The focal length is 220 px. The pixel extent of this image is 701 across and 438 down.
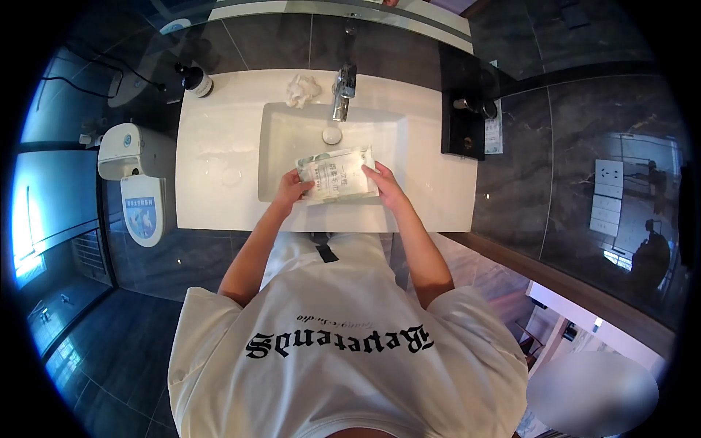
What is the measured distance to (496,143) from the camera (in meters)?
0.665

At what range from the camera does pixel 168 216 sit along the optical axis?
3.274 ft

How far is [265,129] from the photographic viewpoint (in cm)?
63.2

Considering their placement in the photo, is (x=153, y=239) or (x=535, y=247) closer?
(x=535, y=247)

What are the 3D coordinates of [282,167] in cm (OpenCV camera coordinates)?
(-25.1, -17.4, 73.1)

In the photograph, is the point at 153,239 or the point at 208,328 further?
the point at 153,239

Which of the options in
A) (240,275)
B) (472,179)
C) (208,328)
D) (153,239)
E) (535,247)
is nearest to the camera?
(208,328)

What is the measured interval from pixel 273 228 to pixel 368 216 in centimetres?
32.3

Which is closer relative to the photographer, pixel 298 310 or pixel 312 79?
pixel 298 310

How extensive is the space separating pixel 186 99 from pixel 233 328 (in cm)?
73.7

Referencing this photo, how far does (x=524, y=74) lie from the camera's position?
1.567ft

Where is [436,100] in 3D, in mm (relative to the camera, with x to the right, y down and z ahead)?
(294, -428, 697)

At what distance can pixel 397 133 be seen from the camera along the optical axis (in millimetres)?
756

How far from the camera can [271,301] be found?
1.095 feet

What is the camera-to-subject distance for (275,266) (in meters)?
0.600

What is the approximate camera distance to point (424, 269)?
0.467 m

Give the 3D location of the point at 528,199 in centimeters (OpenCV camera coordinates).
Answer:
(54.3, -5.9, 54.4)

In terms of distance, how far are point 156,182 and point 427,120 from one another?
136.3 cm

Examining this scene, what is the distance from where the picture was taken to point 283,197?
1.690 ft

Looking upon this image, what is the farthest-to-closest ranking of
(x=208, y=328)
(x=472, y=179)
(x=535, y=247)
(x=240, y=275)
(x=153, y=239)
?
(x=153, y=239), (x=472, y=179), (x=535, y=247), (x=240, y=275), (x=208, y=328)

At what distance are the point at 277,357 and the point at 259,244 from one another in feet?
0.944

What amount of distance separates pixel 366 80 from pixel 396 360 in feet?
2.500

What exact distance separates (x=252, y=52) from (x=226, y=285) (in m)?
0.603
